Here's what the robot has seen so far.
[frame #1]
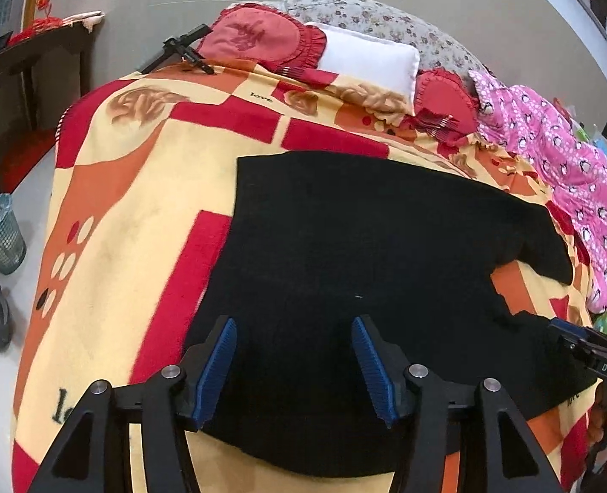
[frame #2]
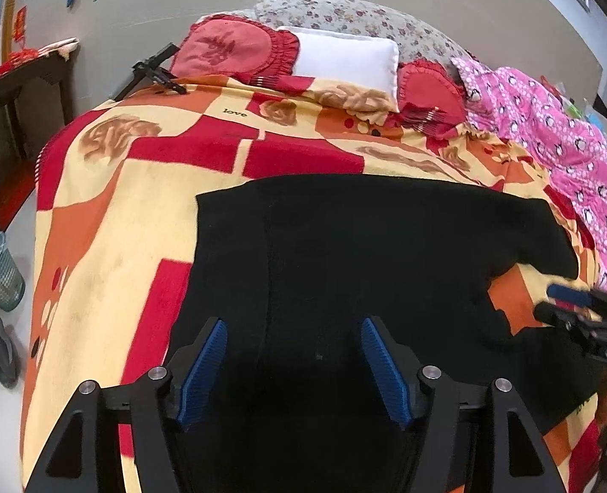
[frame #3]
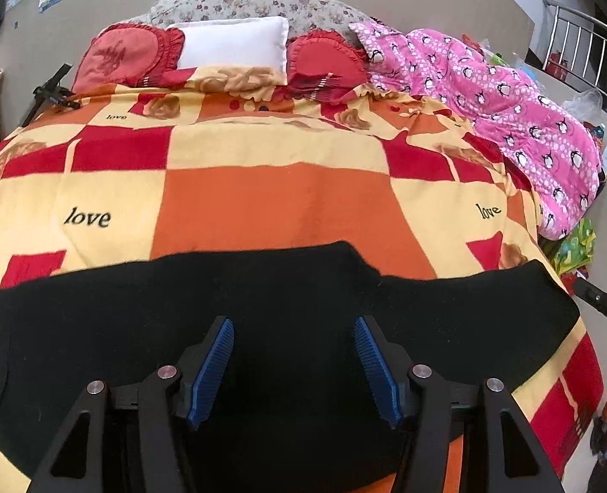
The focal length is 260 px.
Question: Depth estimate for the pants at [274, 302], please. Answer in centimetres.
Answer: 14.6 centimeters.

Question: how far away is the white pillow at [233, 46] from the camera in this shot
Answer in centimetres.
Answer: 56.8 centimeters.

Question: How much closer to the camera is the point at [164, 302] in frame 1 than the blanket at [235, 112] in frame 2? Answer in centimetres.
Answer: 36.3 centimeters.

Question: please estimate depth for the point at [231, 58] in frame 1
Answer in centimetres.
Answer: 59.2 centimeters.

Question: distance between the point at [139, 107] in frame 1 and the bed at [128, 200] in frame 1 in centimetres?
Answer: 27.4 centimeters.

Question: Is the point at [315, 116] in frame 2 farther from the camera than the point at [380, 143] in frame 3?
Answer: Yes.

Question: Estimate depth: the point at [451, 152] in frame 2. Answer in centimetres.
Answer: 66.8 centimeters.

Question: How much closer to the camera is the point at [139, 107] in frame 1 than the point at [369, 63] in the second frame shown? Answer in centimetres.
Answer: 28.6 centimeters.

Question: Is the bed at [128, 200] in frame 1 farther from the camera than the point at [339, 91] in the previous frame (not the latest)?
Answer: No.

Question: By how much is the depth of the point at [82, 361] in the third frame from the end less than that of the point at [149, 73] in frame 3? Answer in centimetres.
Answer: 41.1 centimeters.

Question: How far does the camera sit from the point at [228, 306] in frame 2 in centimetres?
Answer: 16.3 centimeters.

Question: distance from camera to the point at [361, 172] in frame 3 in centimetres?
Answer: 27.4 centimeters.

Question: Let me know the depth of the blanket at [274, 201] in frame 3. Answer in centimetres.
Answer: 22.7 centimeters.

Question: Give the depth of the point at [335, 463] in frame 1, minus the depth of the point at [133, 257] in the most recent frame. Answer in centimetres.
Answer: -6.4 centimeters.

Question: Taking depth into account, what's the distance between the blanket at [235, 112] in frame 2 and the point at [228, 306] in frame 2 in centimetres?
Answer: 49.8 centimeters.

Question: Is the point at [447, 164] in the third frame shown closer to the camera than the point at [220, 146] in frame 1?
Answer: No.

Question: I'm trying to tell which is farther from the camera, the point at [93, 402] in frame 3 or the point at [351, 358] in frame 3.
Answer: The point at [351, 358] in frame 3.

